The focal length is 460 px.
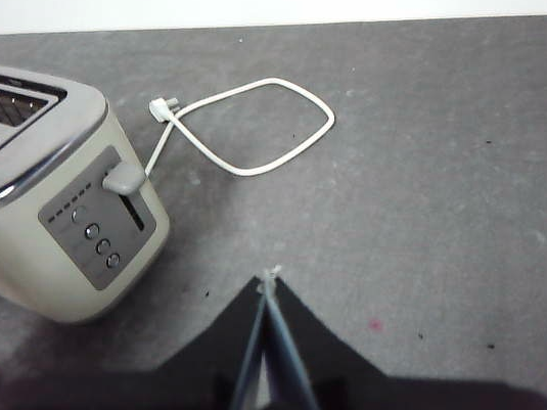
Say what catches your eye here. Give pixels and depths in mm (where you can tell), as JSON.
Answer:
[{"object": "white cord", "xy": [245, 172]}, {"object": "button", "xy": [92, 231], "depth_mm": 384}]

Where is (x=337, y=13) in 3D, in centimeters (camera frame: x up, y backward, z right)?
(31.3, -74.9, 10.5)

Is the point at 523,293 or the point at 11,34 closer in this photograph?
the point at 523,293

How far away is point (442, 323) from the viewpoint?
1.266 feet

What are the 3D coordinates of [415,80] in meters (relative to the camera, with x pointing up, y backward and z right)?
(0.166, -0.612, 0.189)

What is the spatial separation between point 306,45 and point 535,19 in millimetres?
331

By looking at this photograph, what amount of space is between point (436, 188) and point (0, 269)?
0.409 m

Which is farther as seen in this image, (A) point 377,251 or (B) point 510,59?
(B) point 510,59

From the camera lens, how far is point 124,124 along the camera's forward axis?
0.667m

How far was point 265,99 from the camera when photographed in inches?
25.36

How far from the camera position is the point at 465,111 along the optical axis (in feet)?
1.816

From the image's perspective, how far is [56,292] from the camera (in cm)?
39.1

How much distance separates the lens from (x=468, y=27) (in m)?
0.677

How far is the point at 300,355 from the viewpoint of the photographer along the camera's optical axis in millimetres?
87

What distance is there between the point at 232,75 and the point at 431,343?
1.609ft

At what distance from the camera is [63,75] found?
0.796m

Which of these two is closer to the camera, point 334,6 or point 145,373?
point 145,373

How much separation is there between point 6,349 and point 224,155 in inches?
12.14
